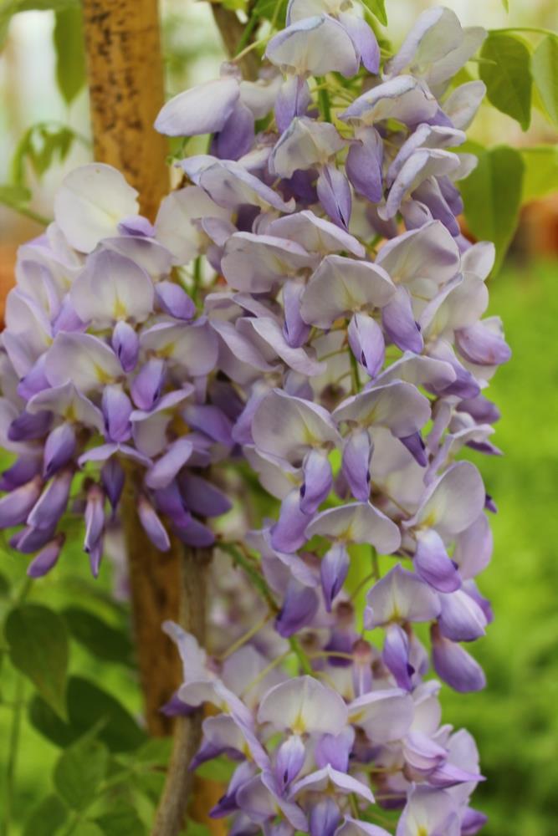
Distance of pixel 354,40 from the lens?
35.6 centimeters.
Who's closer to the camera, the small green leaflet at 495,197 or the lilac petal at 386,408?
The lilac petal.
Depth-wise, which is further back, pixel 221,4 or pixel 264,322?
Pixel 221,4.
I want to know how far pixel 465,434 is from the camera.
37.8 centimeters.
